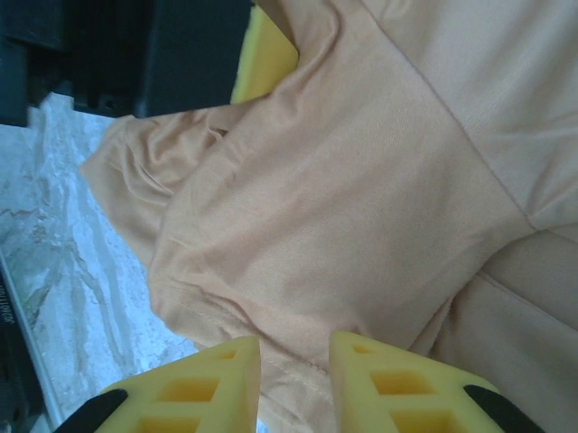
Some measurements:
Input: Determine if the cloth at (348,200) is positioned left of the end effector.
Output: no
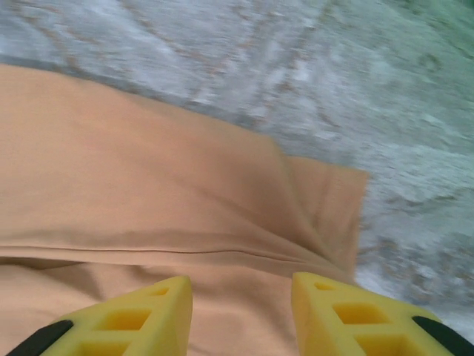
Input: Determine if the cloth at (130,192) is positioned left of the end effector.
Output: yes
